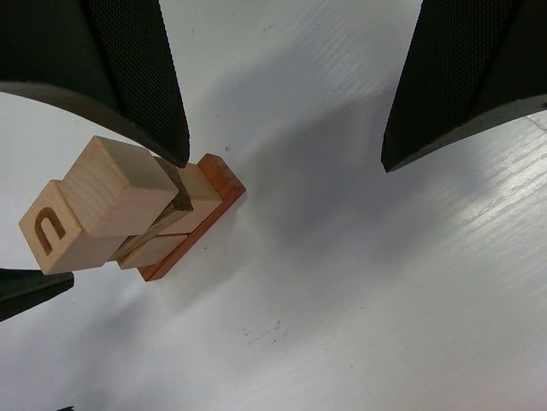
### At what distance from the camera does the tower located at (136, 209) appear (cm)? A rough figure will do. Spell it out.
Fourteen centimetres.

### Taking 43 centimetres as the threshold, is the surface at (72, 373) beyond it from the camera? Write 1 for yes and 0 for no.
0

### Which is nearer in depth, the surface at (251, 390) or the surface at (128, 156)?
The surface at (128, 156).

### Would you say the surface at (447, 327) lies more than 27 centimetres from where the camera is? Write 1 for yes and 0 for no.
0

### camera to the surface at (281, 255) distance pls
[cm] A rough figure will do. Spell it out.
Nineteen centimetres.

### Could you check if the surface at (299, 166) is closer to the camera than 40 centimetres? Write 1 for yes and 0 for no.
1

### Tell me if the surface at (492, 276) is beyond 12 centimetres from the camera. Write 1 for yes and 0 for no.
1

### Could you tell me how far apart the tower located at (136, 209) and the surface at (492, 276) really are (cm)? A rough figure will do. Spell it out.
Sixteen centimetres.

